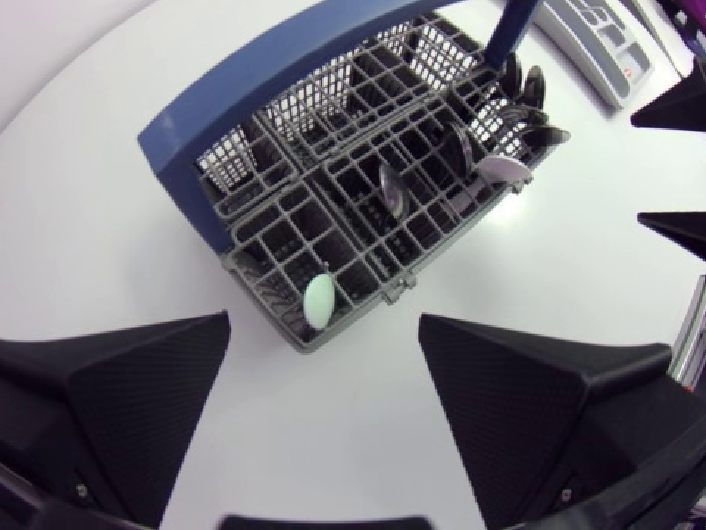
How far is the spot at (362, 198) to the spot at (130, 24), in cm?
Close to 45.4cm.

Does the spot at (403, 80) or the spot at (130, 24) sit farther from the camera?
The spot at (130, 24) is the farther one.

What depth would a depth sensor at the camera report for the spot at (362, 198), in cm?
Around 16.7cm.

